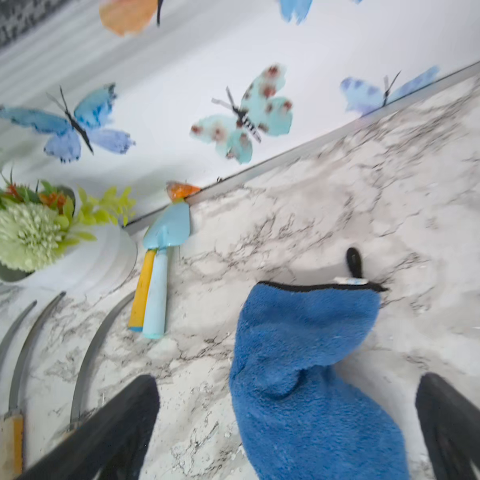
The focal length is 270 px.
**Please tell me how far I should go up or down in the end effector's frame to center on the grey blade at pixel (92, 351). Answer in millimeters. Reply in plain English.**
Shift 210 mm down.

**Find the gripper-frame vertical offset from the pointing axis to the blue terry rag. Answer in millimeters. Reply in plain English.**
Nudge it 127 mm down.

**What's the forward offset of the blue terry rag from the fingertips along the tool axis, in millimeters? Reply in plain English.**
Still 60 mm.

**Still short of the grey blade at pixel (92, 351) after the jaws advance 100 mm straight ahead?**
yes

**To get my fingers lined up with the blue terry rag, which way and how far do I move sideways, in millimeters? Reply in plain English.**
From here, 27 mm to the right.

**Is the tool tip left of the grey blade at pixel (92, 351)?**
no

